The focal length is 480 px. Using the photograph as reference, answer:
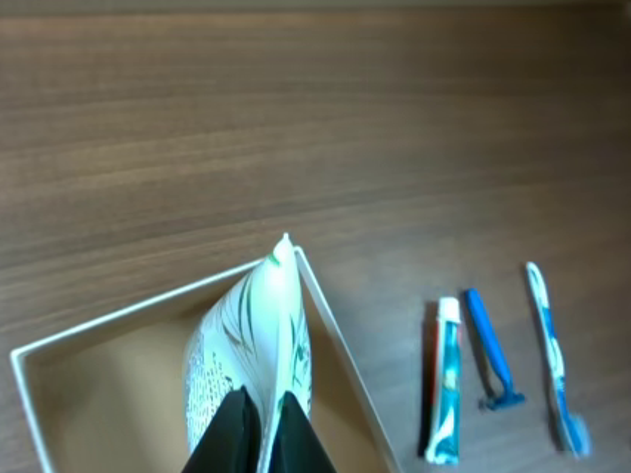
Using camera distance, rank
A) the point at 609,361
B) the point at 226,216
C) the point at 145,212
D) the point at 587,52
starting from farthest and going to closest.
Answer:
the point at 587,52 > the point at 609,361 > the point at 226,216 > the point at 145,212

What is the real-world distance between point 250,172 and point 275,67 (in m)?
0.129

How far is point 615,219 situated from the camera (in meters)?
0.617

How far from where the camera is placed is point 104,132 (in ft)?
1.333

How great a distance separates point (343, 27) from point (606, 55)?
1.374 ft

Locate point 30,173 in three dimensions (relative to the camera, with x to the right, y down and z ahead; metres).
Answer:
(-0.234, -0.052, 0.370)

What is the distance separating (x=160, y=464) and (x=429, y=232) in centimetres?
32.9

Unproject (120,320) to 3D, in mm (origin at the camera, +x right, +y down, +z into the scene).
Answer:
(-119, 51, 280)

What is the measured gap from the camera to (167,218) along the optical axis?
403 mm

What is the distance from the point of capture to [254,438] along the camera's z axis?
3.15 inches

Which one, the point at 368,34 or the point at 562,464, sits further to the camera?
the point at 368,34

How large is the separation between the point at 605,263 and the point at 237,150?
44.0 cm

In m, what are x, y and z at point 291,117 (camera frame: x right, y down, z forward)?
(-0.025, -0.120, 0.486)

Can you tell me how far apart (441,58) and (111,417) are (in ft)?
1.733

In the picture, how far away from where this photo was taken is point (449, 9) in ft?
2.085

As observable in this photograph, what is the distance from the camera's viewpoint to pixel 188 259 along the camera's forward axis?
398 mm

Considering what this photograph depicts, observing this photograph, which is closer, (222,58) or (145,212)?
(145,212)

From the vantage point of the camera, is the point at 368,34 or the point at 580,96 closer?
the point at 368,34

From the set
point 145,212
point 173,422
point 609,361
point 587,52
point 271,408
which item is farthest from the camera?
point 587,52

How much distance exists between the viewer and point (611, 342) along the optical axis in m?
0.547

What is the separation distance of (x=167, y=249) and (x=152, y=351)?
8.5 cm

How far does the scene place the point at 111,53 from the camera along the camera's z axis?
0.435 m

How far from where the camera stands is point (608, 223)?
60.8 cm
